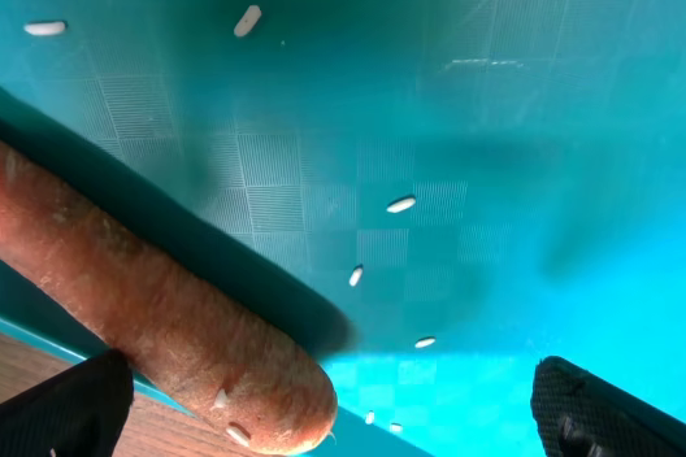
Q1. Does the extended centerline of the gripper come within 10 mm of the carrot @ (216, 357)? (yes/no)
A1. no

